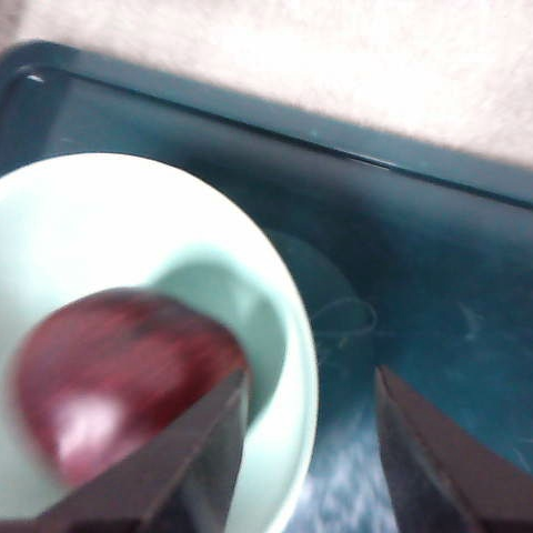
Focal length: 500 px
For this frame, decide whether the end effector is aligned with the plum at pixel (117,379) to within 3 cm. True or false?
False
